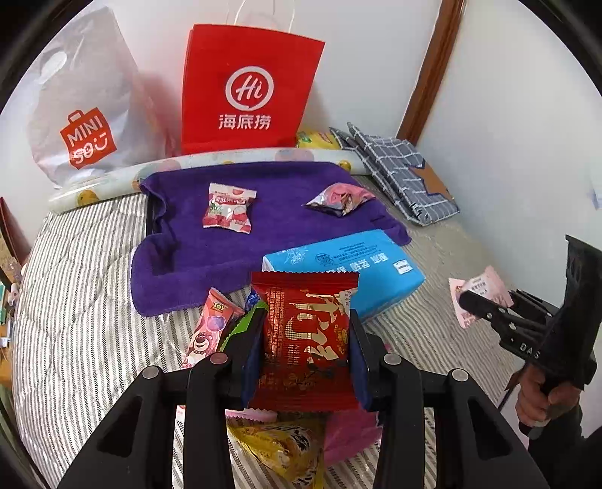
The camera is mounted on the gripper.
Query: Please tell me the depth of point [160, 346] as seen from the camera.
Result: 16.9 cm
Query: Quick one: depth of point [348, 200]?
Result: 33.4 cm
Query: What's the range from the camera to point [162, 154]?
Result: 32.7 cm
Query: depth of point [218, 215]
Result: 27.3 cm
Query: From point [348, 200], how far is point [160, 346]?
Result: 30.4 cm
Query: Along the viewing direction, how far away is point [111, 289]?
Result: 18.7 cm
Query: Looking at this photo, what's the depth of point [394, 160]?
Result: 53.4 cm
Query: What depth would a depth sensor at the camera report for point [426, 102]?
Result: 56.9 cm
